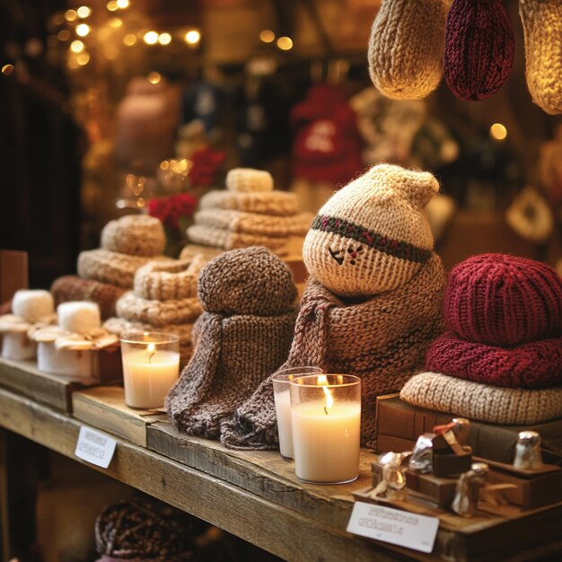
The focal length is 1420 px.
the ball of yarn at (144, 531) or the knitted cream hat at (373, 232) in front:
the knitted cream hat
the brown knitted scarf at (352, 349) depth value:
4ft
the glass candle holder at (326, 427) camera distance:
4ft
